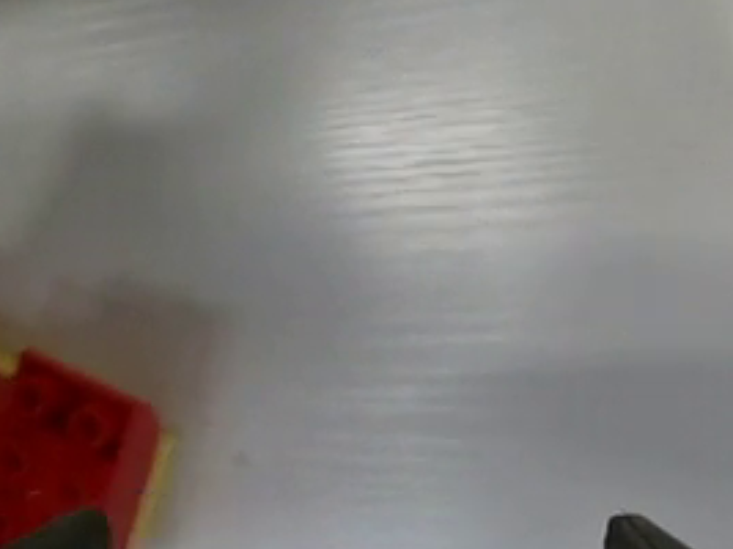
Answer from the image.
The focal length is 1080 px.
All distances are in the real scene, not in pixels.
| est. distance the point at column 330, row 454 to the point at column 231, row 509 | 1.2 inches. |
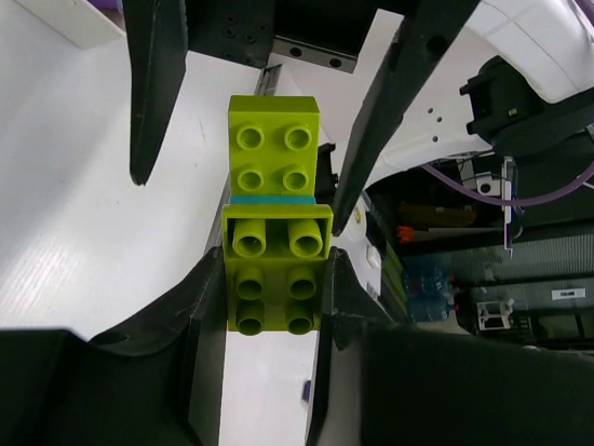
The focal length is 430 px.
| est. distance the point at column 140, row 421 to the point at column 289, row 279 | 3.0 inches. |
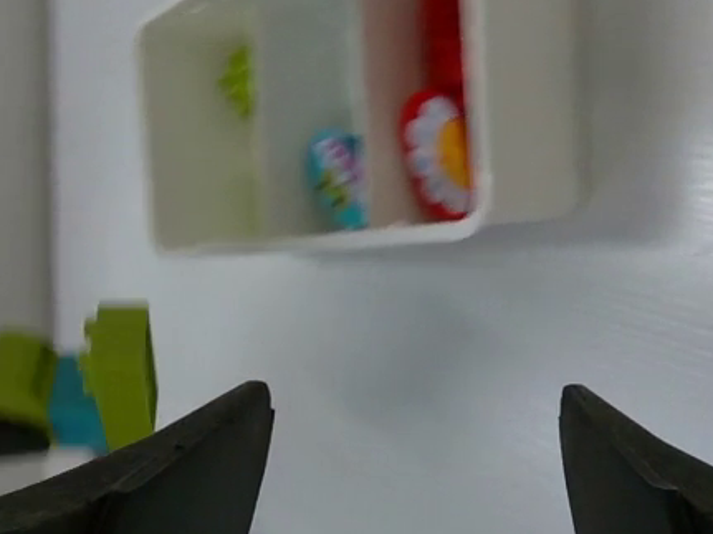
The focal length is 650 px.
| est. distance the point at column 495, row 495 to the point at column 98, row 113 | 23.3 inches. |
